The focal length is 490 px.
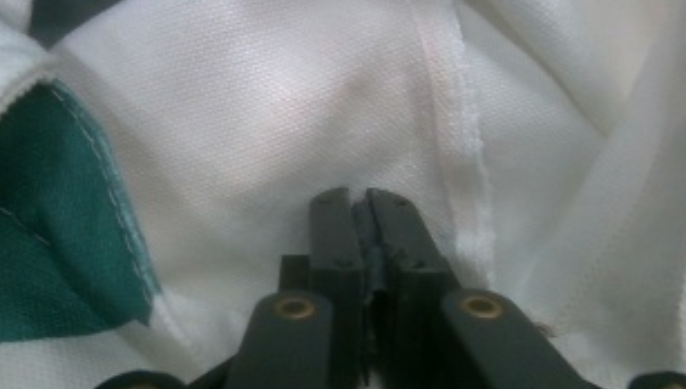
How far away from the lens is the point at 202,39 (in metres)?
0.120

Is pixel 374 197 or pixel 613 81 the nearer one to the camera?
pixel 374 197

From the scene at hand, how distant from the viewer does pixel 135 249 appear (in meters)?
0.093

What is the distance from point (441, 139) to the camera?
4.33 inches

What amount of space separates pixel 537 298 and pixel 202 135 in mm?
80

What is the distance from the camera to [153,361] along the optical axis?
92 mm

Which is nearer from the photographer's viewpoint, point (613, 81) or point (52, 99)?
point (52, 99)

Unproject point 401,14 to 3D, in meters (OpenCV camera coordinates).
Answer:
(0.015, -0.048, 0.132)

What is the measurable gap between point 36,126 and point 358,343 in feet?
0.245

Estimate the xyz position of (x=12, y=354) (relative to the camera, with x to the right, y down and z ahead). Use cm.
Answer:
(-6.0, 2.9, 8.3)

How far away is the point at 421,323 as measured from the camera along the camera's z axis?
7.5cm

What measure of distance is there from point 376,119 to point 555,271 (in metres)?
0.052

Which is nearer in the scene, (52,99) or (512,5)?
(52,99)

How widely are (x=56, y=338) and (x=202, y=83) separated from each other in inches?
2.35

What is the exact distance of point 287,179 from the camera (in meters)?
0.106

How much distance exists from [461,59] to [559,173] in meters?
0.036

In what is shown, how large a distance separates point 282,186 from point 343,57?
1.66 inches

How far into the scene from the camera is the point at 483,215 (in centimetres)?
11.0

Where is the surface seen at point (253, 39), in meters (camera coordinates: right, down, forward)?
(-0.023, -0.040, 0.123)

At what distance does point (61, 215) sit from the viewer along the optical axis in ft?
0.299

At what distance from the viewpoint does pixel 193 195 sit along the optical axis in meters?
0.101
